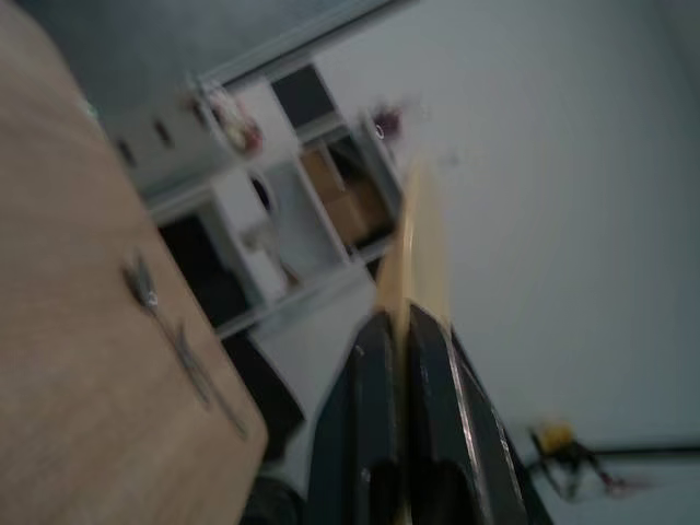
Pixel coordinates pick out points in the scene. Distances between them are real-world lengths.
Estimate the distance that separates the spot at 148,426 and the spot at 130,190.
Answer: 36.9 centimetres.
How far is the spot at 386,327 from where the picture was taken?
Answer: 9.5 centimetres.
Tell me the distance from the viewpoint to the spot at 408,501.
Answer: 7.3 centimetres.
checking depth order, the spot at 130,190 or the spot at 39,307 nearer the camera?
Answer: The spot at 39,307.
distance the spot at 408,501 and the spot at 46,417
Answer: 27.0 centimetres.
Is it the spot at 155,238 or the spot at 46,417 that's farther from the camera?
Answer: The spot at 155,238.
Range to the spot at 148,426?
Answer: 35.9 centimetres.
